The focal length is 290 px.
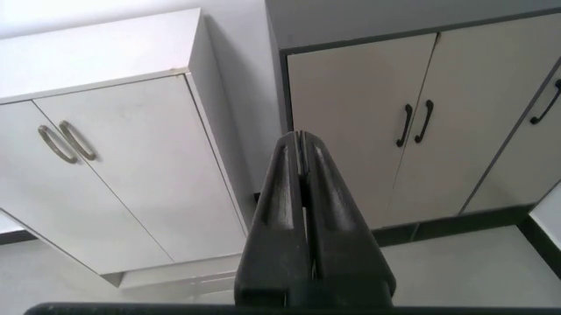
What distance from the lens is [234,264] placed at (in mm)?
930

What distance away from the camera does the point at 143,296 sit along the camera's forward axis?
893 mm

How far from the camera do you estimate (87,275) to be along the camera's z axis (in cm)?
93.9

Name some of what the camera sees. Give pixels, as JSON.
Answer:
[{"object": "white cabinet", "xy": [114, 175]}]
